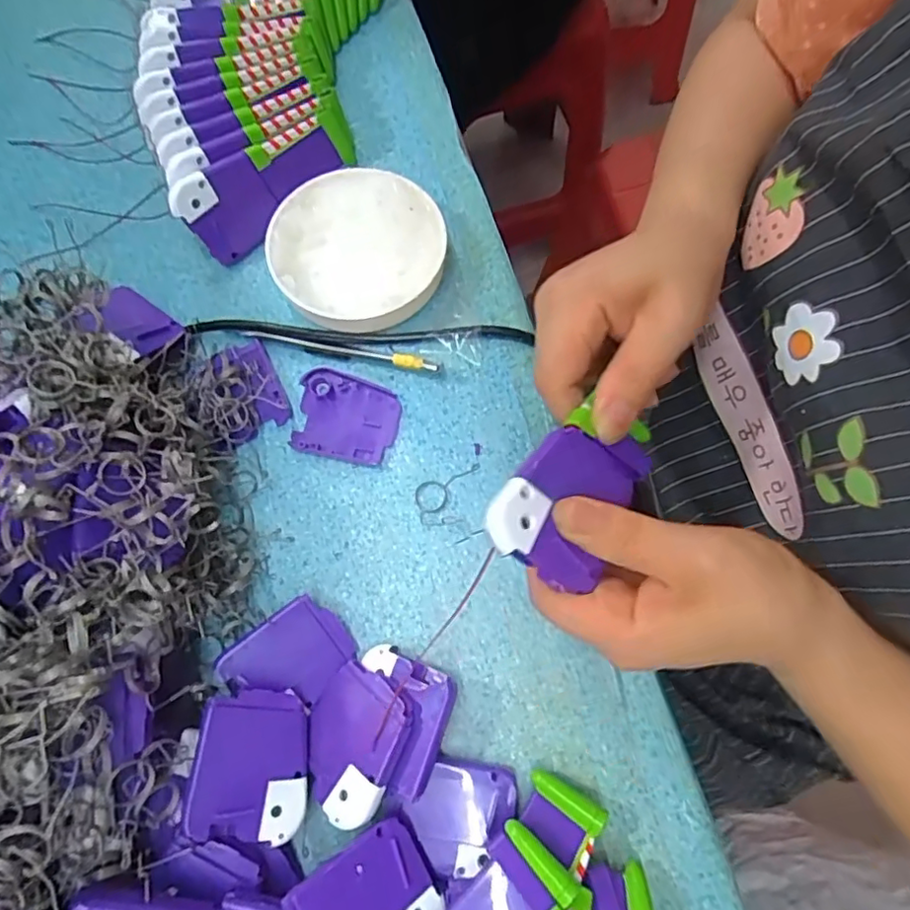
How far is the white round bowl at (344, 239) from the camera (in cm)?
36.4
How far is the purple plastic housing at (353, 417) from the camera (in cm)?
34.7
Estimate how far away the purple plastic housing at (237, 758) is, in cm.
27.2
